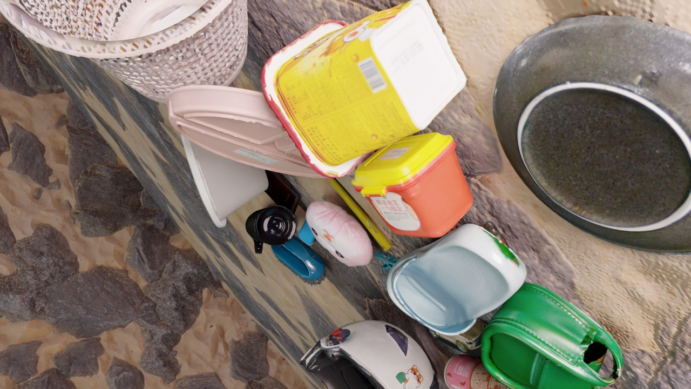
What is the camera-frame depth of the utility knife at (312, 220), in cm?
83.4
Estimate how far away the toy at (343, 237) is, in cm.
74.8
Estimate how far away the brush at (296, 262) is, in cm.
98.1
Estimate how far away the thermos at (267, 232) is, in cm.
93.7
